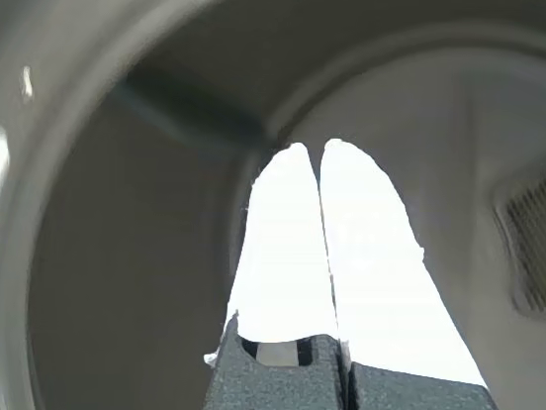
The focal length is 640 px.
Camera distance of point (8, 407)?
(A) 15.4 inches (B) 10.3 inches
A
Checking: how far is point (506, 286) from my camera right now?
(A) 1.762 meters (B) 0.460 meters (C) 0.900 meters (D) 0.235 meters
C
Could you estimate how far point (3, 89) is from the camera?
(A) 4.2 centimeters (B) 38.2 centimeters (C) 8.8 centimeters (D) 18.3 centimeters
B
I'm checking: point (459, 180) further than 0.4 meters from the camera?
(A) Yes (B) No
A
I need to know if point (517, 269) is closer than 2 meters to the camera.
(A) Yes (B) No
A
